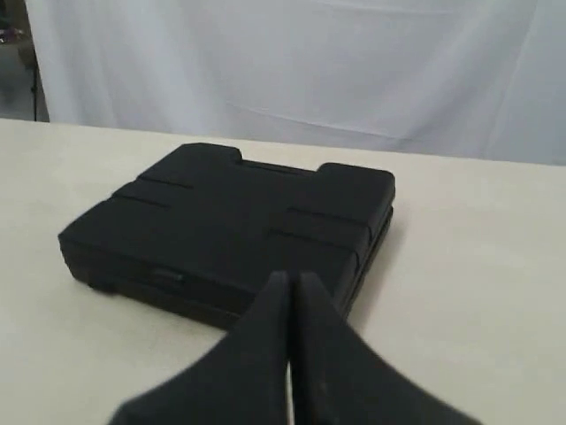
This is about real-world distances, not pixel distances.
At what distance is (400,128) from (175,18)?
561mm

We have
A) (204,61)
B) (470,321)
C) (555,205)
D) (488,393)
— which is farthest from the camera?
(204,61)

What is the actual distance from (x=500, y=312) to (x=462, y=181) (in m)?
0.238

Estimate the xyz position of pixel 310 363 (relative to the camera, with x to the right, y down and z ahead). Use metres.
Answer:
(0.005, 0.028, 0.074)

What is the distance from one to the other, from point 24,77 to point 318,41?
127.4 cm

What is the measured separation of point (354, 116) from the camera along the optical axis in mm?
1016

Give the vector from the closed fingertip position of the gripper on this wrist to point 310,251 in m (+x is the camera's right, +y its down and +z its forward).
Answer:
(0.022, 0.012, 0.236)

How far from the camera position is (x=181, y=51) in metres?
1.006

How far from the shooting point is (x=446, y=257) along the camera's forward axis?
434mm

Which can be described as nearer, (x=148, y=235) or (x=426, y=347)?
(x=426, y=347)

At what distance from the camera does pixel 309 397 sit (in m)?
0.068

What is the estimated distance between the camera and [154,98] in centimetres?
103.9

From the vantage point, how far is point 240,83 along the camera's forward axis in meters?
1.028

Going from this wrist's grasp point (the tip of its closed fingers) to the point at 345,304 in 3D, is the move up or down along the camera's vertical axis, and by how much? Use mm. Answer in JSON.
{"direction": "down", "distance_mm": 50}

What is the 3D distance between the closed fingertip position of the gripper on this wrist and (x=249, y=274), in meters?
0.220

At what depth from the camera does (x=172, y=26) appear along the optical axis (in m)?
0.979

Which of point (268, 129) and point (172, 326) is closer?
point (172, 326)

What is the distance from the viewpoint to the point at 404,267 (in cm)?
42.3

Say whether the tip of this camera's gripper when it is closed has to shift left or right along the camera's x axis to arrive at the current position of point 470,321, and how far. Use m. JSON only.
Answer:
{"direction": "right", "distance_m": 0.153}

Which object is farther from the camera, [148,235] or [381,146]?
[381,146]

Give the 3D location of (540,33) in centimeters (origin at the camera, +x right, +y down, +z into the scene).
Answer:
(47.3, -29.7, 80.5)

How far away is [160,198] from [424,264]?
26.7cm

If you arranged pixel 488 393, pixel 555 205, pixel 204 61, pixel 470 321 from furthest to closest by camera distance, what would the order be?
1. pixel 204 61
2. pixel 555 205
3. pixel 470 321
4. pixel 488 393

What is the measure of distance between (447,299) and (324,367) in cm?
34.6

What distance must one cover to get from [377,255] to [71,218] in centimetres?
35.9

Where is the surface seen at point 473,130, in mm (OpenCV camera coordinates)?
(415, -140, 951)

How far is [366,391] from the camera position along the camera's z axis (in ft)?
0.208
